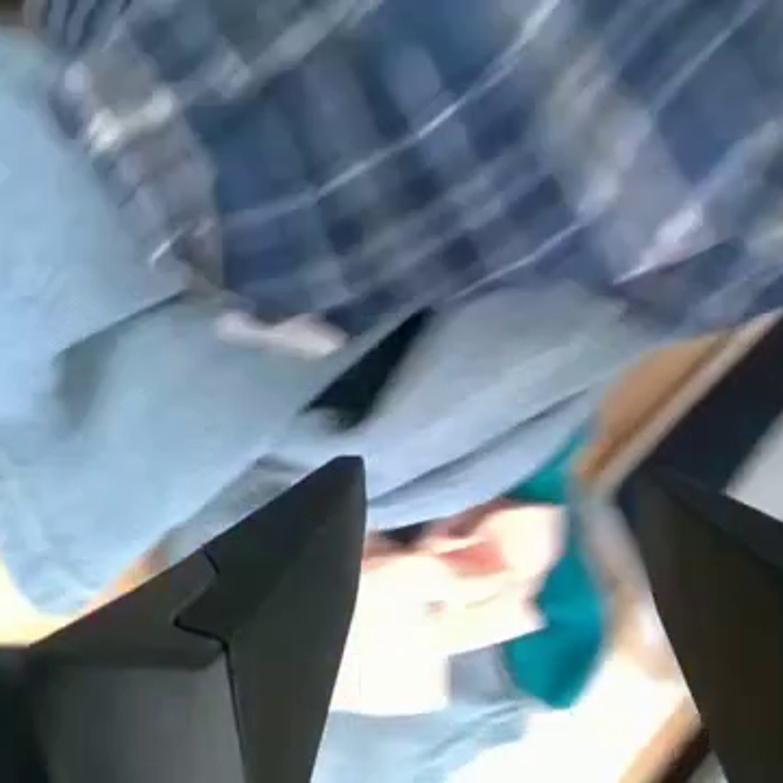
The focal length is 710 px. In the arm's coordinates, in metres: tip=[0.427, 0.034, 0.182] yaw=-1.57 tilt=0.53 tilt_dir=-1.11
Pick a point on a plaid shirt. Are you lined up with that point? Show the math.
Plaid shirt: pixel (379, 155)
Spot straight below the gripper: (295, 415)
Error right in the picture ≈ 0.001 m
Error up in the picture ≈ 0.061 m
Picture right, in the arm's axes = (cos(yaw), sin(yaw)) = (cos(-1.57), sin(-1.57)) = (0.001, -1.000)
Picture up, in the arm's axes = (-sin(yaw), cos(yaw)) = (1.000, 0.001)
Move = error right × picture right + error up × picture up = 0.001 × (0.001, -1.000) + 0.061 × (1.000, 0.001) = (0.061, -0.001) m
Target = tip + move = (0.427, 0.034) + (0.061, -0.001) = (0.488, 0.033) m
Distance to move = √(0.061² + (-0.001)²) = 0.061 m
Lined up (within 0.02 m)? 0.061 ≥ 0.02, so no
